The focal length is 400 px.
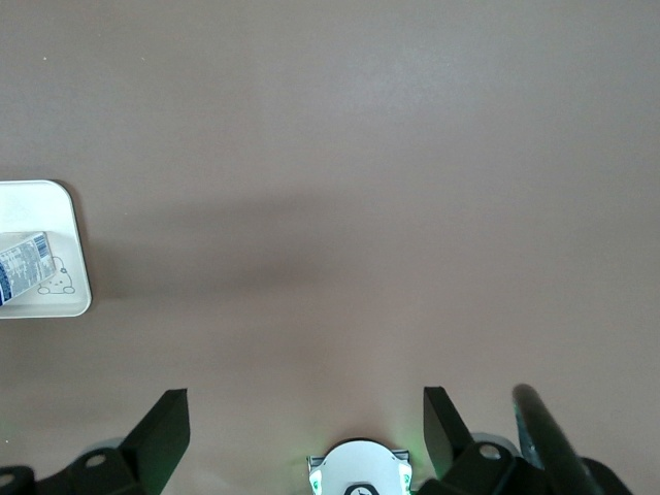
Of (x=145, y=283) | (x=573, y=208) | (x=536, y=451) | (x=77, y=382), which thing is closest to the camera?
(x=536, y=451)

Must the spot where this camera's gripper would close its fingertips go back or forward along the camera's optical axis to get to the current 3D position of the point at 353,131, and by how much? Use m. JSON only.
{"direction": "forward", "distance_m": 0.404}

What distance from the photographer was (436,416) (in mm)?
128

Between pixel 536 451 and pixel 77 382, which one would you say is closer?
pixel 536 451

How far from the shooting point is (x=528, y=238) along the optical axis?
1.999ft

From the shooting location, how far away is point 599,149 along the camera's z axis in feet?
1.874

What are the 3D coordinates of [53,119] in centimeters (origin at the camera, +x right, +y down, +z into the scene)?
(-40.1, -18.7, 56.7)

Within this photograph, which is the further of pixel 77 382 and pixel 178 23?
pixel 77 382

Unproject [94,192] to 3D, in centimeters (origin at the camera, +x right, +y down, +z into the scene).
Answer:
(-35.9, -8.6, 59.6)

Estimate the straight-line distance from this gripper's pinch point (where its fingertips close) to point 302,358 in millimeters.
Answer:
523

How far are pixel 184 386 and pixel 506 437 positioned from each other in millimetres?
580

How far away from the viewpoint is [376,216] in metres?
0.602

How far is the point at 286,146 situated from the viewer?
0.575 meters

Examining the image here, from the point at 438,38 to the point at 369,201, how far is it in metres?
0.238

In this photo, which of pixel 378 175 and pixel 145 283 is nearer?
pixel 378 175

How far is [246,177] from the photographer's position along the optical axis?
1.929ft

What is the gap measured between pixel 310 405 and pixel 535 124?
573 millimetres

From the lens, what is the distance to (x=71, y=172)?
588mm

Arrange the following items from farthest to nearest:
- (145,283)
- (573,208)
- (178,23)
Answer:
1. (145,283)
2. (573,208)
3. (178,23)

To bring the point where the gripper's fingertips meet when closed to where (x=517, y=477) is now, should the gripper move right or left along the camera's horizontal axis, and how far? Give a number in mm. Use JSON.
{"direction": "right", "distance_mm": 57}

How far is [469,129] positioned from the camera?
22.26 inches

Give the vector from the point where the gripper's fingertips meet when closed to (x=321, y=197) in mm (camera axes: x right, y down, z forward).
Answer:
(-6, -137, 431)

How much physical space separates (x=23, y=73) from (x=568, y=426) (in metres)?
1.030

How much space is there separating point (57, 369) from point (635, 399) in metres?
1.002

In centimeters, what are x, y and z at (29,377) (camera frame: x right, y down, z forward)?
(-52.6, 22.3, 68.5)

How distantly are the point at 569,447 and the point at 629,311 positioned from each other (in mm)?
682

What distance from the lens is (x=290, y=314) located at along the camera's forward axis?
64.8cm
